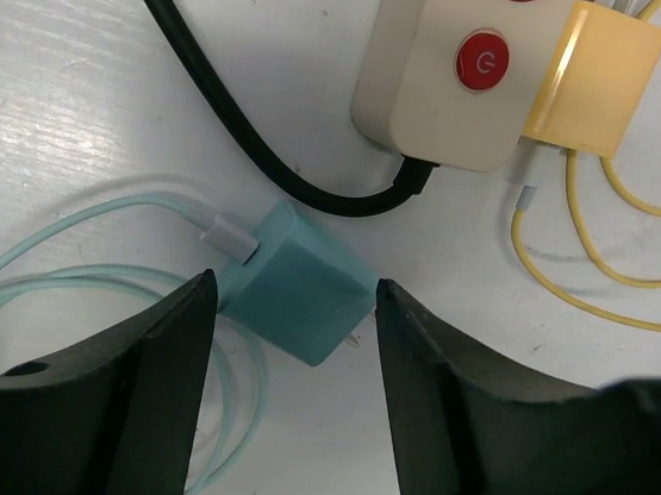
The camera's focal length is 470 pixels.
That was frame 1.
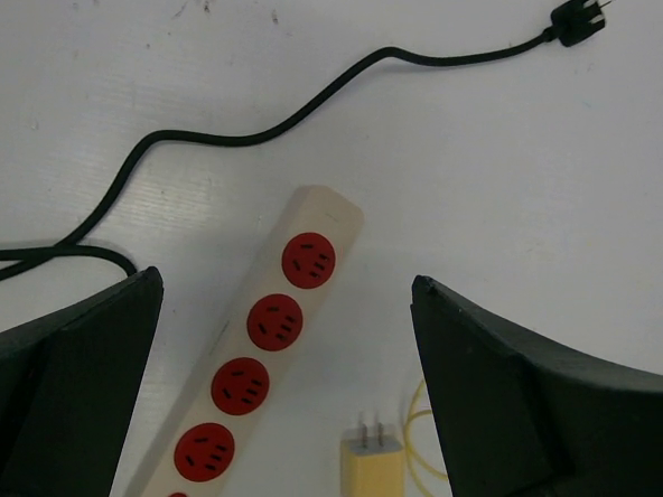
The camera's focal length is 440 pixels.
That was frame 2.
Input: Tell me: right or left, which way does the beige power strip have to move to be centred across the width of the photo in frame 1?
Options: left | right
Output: left
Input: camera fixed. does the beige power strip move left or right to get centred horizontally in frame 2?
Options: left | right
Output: right
